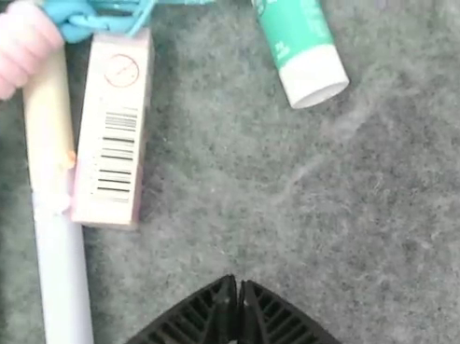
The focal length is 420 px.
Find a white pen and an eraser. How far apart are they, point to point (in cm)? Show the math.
White pen: pixel (57, 280), depth ≈ 13.5 cm
Eraser: pixel (113, 140), depth ≈ 14.1 cm
Offset across the image ≈ 4.8 cm
Depth offset = 14.1 - 13.5 = 0.6 cm
Total distance = √(offset across the image² + depth offset²) = √(4.8² + 0.6²) = 4.8 cm
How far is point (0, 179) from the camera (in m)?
0.145
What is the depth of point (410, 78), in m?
0.166
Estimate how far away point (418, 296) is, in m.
0.159
